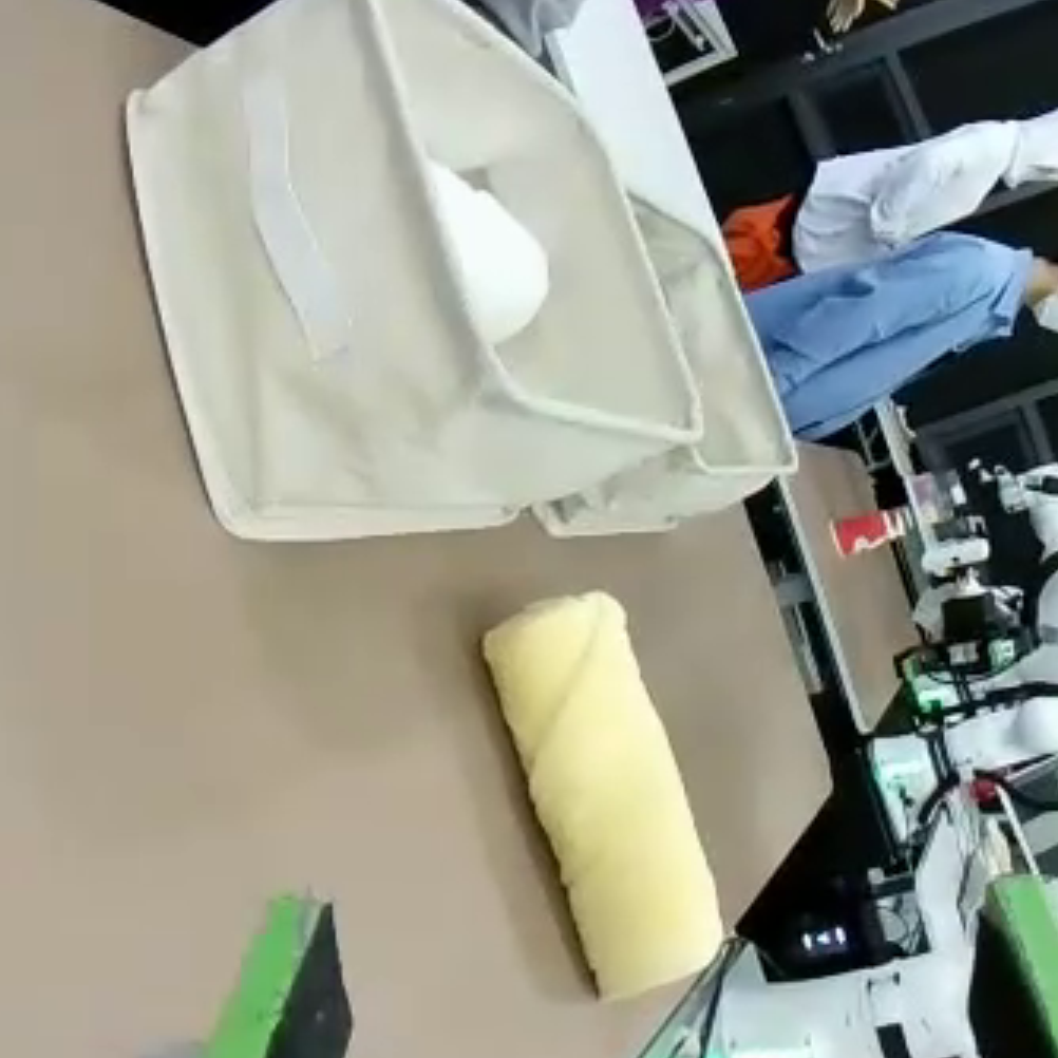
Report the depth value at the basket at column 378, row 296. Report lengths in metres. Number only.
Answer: 0.416
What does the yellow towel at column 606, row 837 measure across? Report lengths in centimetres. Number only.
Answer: 7.8
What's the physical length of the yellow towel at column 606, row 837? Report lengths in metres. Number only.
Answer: 0.210
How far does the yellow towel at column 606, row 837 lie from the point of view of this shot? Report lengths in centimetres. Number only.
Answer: 58.3
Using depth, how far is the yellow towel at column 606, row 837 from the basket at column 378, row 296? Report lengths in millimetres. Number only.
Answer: 301
